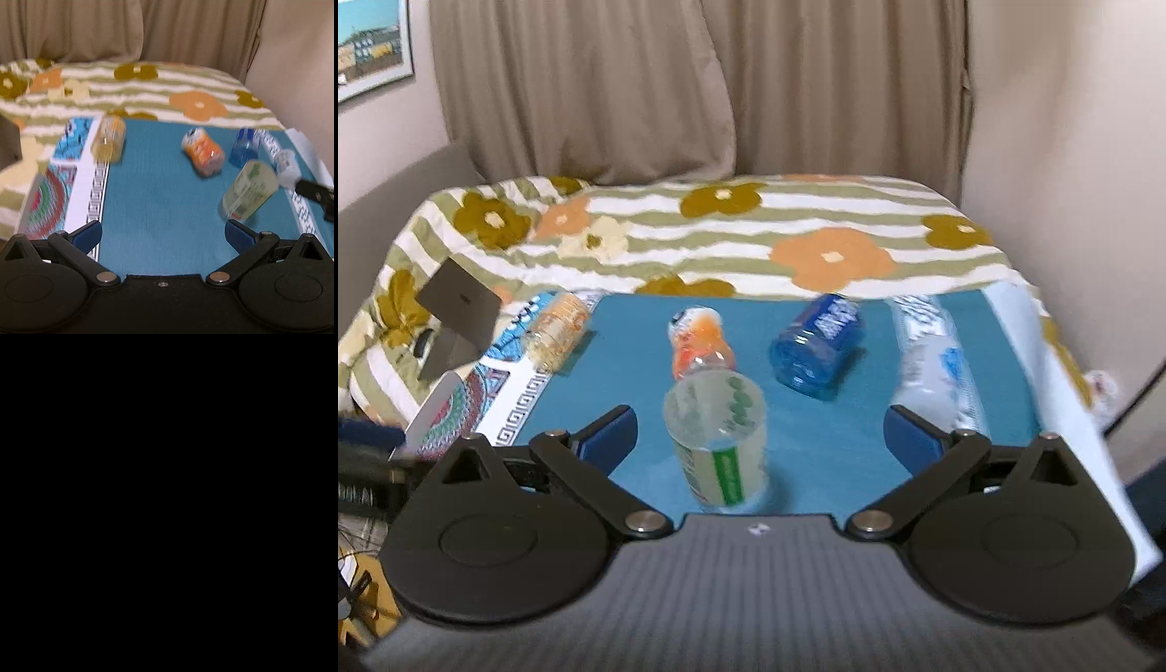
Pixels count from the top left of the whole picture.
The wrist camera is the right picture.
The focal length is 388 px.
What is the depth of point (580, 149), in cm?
141.5
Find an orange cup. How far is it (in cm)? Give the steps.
Location: (698, 342)
Endpoints: (671, 346), (725, 336)
Apparent size = √((725 - 671)² + (346 - 336)²) = 55 px
Actual size ≈ 5.0 cm
Depth = focal length × actual size / apparent size = 388 × 5.0 / 55 = 35.3 cm
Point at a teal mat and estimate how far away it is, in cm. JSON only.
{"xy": [820, 445], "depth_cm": 31.6}
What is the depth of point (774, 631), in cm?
3.5
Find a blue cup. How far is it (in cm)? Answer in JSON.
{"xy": [817, 345], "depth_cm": 33.2}
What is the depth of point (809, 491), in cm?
28.3
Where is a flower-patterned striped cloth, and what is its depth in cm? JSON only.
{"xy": [732, 232], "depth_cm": 101.0}
